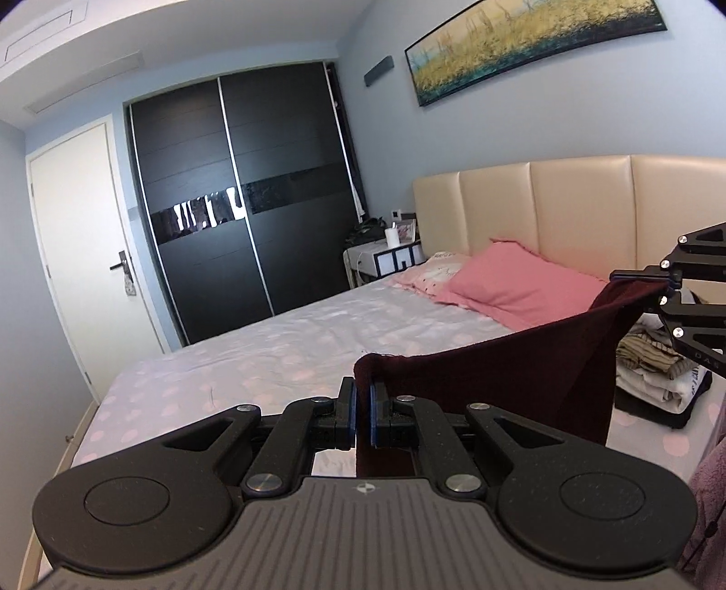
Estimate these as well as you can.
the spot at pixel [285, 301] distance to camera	8.9 ft
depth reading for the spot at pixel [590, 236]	3.4 ft
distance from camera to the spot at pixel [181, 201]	7.3 ft
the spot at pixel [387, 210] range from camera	8.5 ft
